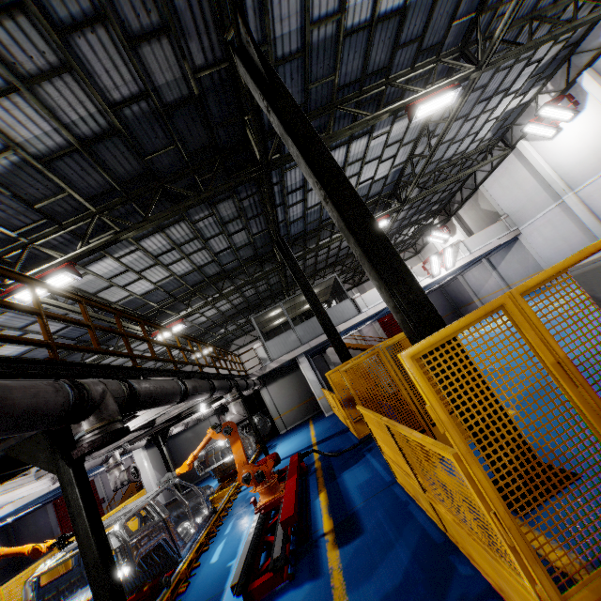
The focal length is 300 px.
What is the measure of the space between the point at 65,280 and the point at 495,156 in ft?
70.6

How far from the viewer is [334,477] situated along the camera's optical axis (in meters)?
7.44

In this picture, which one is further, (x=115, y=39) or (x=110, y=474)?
(x=110, y=474)

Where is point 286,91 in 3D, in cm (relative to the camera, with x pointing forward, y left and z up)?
(507, 23, 353)

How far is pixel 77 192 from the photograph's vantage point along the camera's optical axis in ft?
25.1

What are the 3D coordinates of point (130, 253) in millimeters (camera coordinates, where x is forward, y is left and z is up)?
(10602, 5980, 1673)

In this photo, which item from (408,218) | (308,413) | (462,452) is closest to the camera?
(462,452)

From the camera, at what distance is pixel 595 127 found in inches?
539

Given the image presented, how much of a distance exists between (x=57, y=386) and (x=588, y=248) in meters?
4.98

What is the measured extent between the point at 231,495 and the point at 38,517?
28.6m

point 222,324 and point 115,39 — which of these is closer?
point 115,39

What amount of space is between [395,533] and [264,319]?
16691mm

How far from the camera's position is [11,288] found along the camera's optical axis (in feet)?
25.4

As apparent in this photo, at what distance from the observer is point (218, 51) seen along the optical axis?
636cm

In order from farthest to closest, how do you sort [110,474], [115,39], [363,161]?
[363,161], [110,474], [115,39]

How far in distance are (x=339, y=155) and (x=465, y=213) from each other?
54.3ft

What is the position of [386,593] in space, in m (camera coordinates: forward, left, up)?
(3.30, -0.94, -3.22)

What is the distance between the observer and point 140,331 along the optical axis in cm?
1423

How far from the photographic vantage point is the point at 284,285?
21.1 m

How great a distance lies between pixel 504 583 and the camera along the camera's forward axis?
8.12 feet

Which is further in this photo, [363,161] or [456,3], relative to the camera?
[363,161]

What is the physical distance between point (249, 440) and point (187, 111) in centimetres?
1513

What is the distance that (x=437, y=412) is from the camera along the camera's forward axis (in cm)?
210
